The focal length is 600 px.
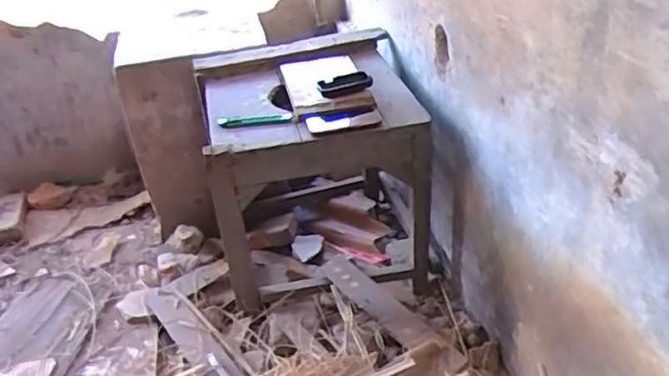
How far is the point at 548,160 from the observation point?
81.7 cm

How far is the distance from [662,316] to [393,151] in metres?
0.51

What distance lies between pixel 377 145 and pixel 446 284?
0.45 meters

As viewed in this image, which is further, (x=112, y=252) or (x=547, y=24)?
(x=112, y=252)

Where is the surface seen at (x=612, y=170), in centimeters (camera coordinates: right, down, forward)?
(32.0, -2.1, 68.9)

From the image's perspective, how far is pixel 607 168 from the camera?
69.8cm

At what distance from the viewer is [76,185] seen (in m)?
2.00

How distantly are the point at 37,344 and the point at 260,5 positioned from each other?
1.20m

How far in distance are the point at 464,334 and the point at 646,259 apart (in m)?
0.57

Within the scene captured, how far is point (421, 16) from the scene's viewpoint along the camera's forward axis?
115.0 cm

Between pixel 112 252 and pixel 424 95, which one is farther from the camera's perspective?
pixel 112 252

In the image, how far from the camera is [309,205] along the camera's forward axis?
1615 millimetres

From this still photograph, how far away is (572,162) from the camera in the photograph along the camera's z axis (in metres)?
0.77

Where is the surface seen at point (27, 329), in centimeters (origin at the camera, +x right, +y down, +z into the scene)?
(-71.1, 32.6, 138.1)

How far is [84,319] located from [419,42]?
0.97 m

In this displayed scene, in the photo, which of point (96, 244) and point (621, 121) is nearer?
point (621, 121)

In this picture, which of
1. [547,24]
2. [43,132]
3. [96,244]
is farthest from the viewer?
[43,132]

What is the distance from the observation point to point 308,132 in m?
1.12

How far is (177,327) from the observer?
1274 millimetres

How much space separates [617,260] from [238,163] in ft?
2.21

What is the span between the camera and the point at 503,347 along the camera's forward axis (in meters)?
1.13

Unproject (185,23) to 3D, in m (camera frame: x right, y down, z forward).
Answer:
(-0.434, -0.481, 1.746)

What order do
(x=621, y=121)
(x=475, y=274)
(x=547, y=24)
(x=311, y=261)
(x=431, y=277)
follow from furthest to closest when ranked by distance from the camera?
1. (x=311, y=261)
2. (x=431, y=277)
3. (x=475, y=274)
4. (x=547, y=24)
5. (x=621, y=121)
